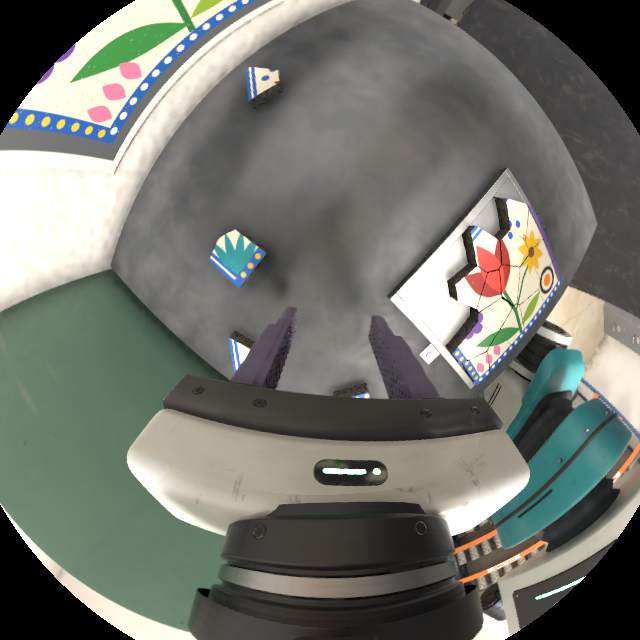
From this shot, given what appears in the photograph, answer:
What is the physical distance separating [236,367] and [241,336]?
39 mm

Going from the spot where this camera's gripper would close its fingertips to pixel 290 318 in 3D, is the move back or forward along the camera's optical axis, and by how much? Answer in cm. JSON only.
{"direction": "back", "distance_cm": 3.2}

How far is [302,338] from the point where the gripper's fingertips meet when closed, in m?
0.07

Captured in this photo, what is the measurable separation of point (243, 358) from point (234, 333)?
0.03 metres

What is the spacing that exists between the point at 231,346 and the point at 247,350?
0.067 ft

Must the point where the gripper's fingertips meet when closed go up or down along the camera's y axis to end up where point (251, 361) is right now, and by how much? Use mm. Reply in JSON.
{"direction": "down", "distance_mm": 19}

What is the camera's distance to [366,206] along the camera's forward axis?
208 mm

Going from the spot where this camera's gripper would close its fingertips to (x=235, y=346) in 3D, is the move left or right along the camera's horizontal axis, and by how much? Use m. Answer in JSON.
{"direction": "left", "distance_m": 0.112}

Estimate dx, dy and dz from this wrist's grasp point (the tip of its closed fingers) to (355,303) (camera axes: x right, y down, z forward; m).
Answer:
(0.027, -0.021, 0.038)

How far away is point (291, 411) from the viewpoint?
6.8 centimetres

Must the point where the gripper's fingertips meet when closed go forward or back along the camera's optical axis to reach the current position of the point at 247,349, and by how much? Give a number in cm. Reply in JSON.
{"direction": "forward", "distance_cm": 4.0}

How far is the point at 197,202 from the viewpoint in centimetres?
20.9

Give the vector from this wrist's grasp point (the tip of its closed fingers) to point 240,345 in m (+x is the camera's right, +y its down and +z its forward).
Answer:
(-0.105, 0.027, 0.039)

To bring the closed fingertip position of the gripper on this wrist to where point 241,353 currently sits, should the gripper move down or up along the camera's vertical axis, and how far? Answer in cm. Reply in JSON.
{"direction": "down", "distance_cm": 3.7}

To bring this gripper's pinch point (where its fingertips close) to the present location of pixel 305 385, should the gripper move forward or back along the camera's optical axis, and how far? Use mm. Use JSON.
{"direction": "forward", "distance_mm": 81}

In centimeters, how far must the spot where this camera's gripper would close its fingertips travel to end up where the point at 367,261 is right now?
7.9

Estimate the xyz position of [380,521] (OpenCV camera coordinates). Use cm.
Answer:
(1.1, 3.8, 2.8)

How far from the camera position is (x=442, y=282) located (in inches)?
8.94

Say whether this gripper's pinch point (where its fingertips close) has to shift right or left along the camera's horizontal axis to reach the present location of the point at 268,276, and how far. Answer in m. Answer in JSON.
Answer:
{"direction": "left", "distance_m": 0.070}

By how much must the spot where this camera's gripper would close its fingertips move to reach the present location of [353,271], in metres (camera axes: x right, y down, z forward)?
(0.023, -0.055, 0.026)
